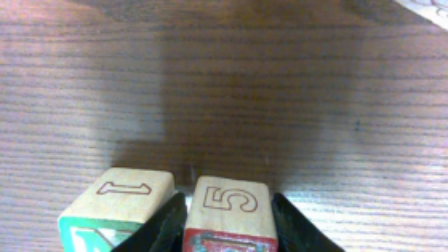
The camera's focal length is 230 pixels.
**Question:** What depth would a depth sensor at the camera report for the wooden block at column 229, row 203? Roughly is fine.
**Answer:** 8 centimeters.

